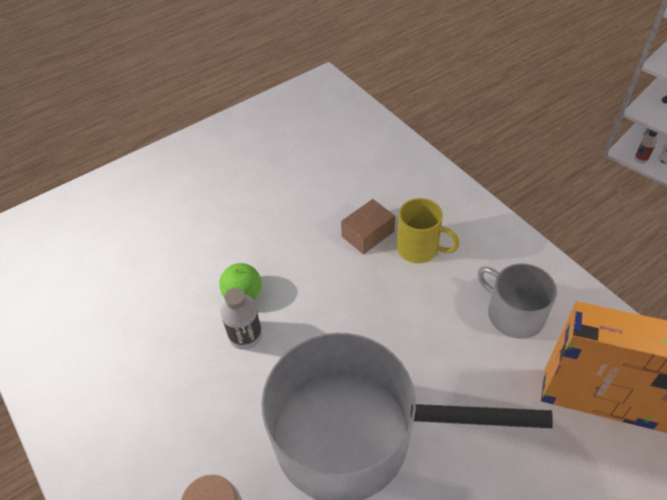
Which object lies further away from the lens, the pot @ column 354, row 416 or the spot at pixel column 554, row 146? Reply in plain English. The spot at pixel column 554, row 146, by depth.
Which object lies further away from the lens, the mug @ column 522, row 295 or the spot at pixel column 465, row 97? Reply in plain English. The spot at pixel column 465, row 97, by depth.
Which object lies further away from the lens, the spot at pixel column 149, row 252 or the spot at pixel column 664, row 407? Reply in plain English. The spot at pixel column 149, row 252, by depth.
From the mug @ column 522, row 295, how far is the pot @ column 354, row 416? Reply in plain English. About 346 mm.
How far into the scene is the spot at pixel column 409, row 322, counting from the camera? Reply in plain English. Maybe 1034 mm.
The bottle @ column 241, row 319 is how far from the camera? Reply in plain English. 953 mm or so.
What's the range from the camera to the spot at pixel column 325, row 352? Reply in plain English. It's 925 mm away.
